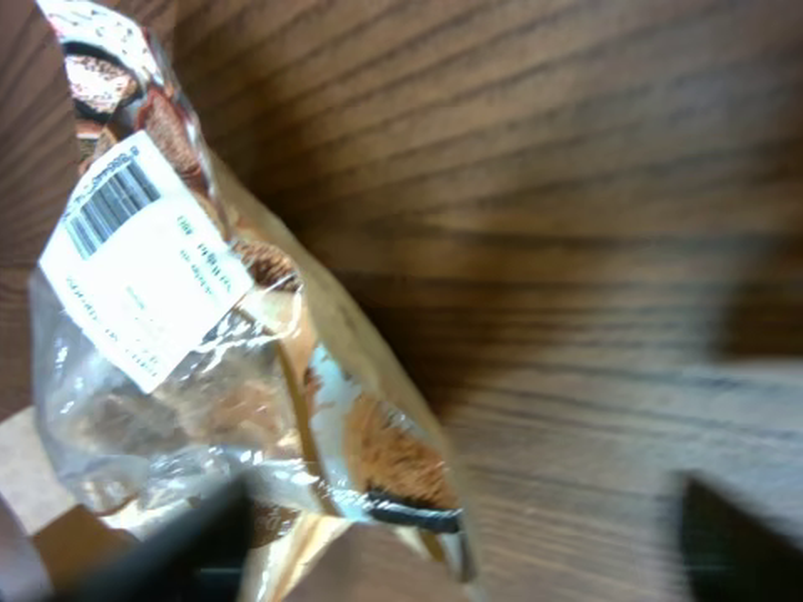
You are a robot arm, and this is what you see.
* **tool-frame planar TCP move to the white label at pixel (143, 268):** left 6.7 cm and up 3.0 cm
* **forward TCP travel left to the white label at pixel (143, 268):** 3.2 cm
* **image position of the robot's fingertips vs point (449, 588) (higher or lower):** higher
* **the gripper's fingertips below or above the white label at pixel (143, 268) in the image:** below
